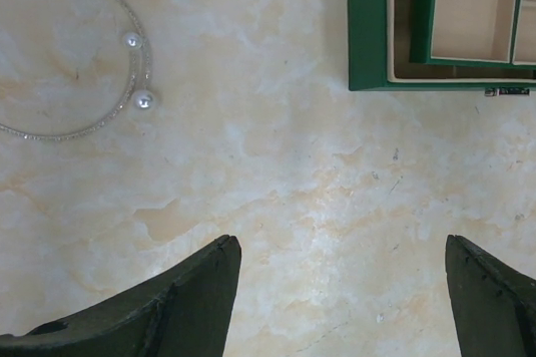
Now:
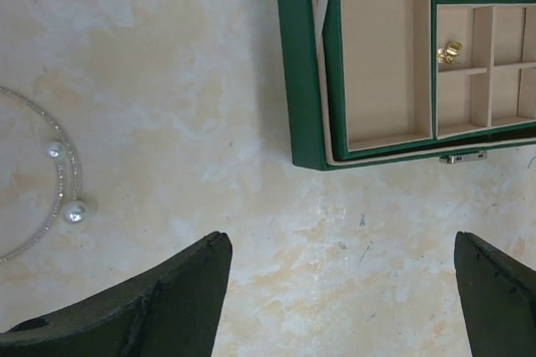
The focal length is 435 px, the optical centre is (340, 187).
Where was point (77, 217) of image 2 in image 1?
[145, 104]
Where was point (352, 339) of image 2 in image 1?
[374, 266]
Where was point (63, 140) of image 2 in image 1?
[140, 33]
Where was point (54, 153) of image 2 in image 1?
[132, 43]
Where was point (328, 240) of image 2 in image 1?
[362, 167]
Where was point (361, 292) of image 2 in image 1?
[387, 223]
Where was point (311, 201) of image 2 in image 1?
[351, 127]
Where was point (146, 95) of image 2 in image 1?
[217, 4]
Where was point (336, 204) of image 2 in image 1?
[373, 134]
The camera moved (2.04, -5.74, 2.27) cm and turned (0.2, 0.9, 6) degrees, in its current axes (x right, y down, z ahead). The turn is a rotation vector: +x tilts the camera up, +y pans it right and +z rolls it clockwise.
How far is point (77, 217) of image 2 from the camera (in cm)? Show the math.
In image 1: (145, 104)
Lens distortion: small
Corrected for the turn = (145, 104) rotated by (-0.2, -0.9, -6) degrees = (129, 126)
Parallax in y = 126 - 217 = -91 px
Pixels from centre = 126 - 187 = -61 px
Depth = (focal length * move down - pixels from centre * move ahead) / parallax = (435 * (-5.74) - (-61) * 2.27) / (-91) = (-2496.9 - (-138.47)) / (-91) = -2358.43 / (-91) = 25.9 cm
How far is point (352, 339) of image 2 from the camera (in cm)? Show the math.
In image 1: (374, 266)
Lens distortion: small
Corrected for the turn = (374, 266) rotated by (-0.2, -0.9, -6) degrees = (375, 264)
Parallax in y = 264 - 339 = -75 px
Pixels from centre = 264 - 187 = 77 px
Depth = (focal length * move down - pixels from centre * move ahead) / parallax = (435 * (-5.74) - 77 * 2.27) / (-75) = (-2496.9 - 174.79) / (-75) = -2671.69 / (-75) = 35.6 cm
